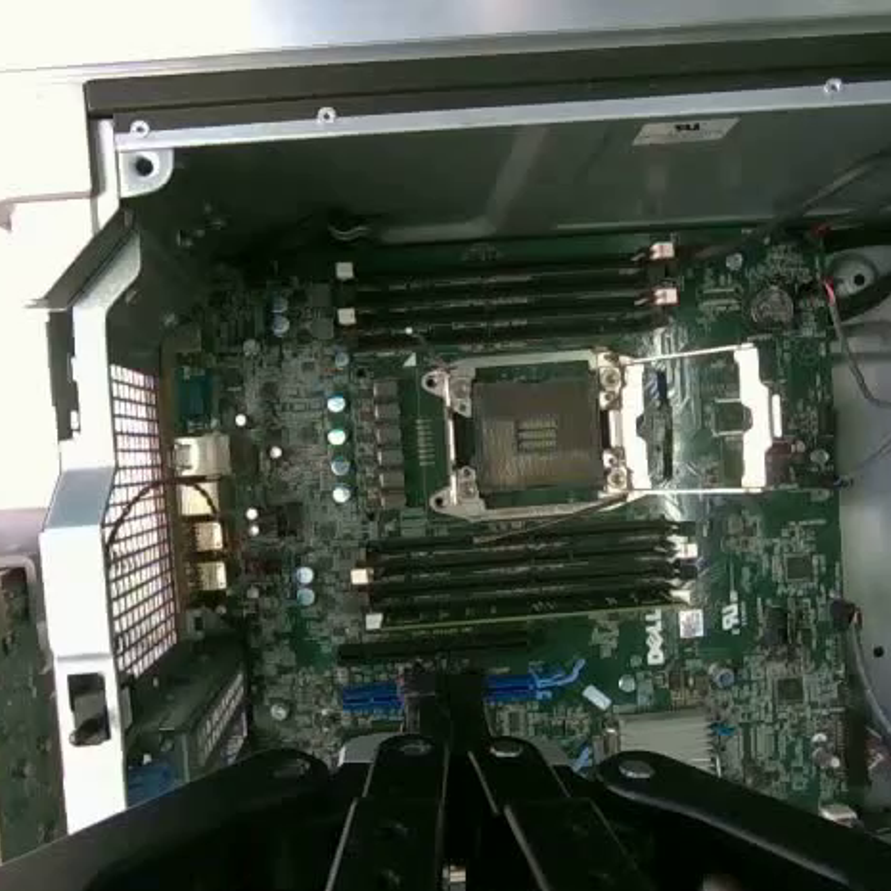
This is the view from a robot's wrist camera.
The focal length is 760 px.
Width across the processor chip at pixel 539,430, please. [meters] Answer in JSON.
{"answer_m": 0.057}
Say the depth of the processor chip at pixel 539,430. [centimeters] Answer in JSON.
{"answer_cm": 35.2}
